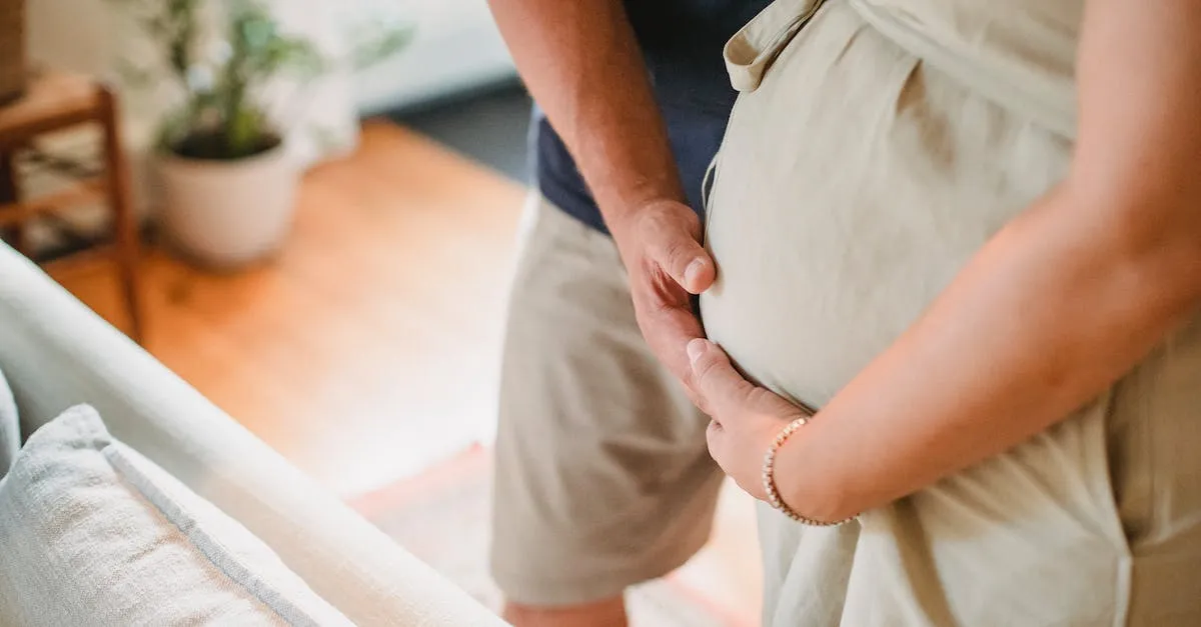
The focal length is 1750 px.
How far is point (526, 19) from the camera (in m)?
1.481
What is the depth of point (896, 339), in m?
1.237
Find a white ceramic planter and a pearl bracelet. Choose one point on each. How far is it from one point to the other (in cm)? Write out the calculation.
White ceramic planter: pixel (228, 205), depth ≈ 271.5 cm
Pearl bracelet: pixel (773, 478), depth ≈ 130.2 cm
Gap across the image ≈ 76.2 cm
Depth gap = 271.5 - 130.2 = 141.3 cm
Total distance = sqrt(gap across the image^2 + depth gap^2) = sqrt(76.2^2 + 141.3^2) = 160.5 cm
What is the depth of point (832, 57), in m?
1.273
